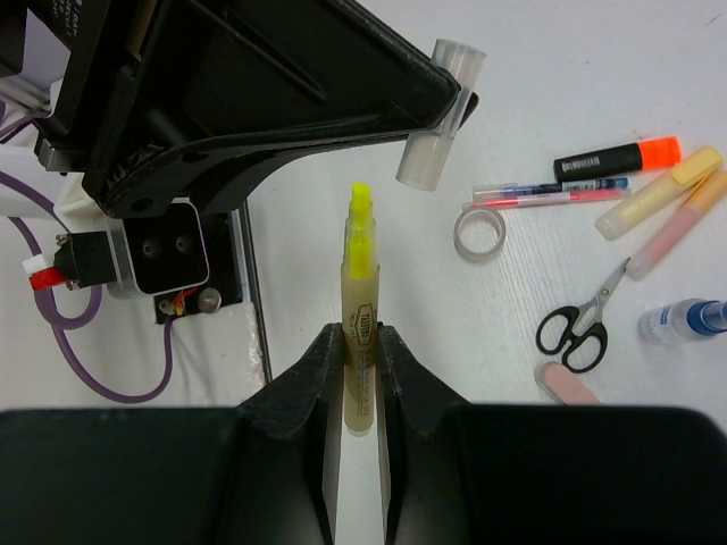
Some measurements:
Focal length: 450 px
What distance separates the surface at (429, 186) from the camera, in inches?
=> 4.9 in.
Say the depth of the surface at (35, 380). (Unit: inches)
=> 22.2 in.
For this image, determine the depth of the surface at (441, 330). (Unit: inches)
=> 17.3 in.
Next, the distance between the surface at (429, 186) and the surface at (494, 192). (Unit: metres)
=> 0.348 m.
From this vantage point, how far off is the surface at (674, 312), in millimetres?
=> 326 mm.
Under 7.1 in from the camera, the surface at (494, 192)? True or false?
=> False.
